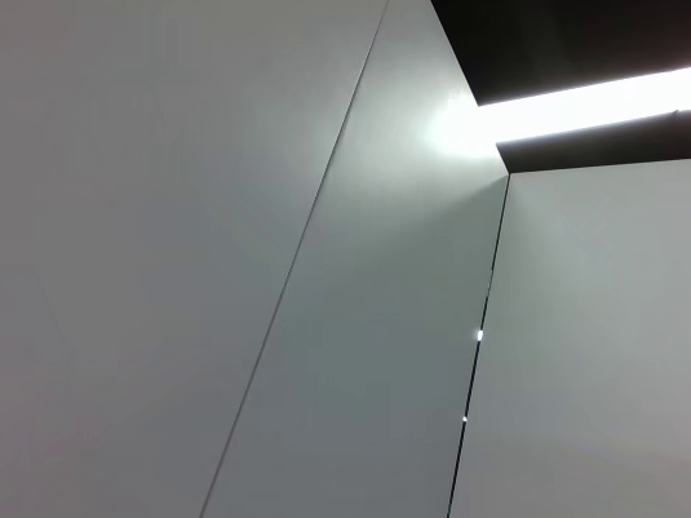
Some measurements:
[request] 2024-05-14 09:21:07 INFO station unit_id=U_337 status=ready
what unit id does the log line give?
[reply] the log line gives the unit id as U_337.
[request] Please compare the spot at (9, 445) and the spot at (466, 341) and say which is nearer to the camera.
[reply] The spot at (9, 445)
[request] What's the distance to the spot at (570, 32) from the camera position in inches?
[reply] 91.1in
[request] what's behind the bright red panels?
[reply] the panels aren't red, they're a plain pale grey, and what's behind them can't be seen.
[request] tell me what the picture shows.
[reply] it shows plain pale grey panels meeting at a corner, with a glowing white strip against a dark area at the upper right.
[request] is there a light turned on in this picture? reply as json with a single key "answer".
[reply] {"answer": "yes"}
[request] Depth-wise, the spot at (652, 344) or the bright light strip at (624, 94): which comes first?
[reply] The spot at (652, 344)
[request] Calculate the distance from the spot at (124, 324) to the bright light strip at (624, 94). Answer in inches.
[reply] 92.4in
